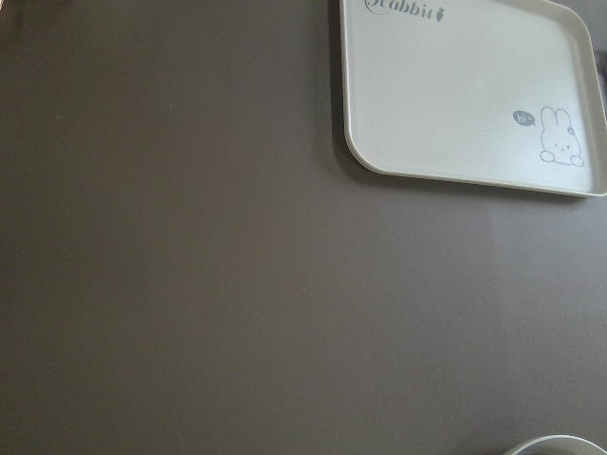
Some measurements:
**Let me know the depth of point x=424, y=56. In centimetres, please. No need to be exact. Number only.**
41

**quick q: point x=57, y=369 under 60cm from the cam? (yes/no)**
yes

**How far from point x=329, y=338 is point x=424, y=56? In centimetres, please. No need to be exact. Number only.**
27

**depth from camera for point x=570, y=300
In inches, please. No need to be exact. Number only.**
16

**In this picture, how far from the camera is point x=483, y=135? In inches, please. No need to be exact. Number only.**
16

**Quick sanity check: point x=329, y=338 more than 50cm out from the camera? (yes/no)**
no

